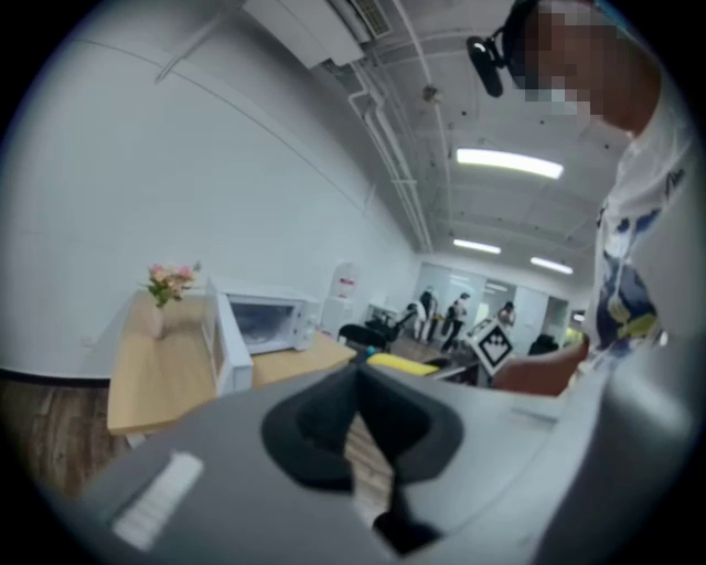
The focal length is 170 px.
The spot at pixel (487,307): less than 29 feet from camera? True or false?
True

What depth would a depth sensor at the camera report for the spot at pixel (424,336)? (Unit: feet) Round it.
13 feet

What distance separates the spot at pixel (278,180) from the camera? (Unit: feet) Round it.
4 feet

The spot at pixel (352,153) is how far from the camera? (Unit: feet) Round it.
6 feet

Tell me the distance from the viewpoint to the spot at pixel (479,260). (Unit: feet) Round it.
15 feet

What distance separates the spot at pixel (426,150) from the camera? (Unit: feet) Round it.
8 feet

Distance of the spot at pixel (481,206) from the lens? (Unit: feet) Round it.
11 feet

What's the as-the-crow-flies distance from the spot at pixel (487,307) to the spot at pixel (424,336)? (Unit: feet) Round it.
8 feet

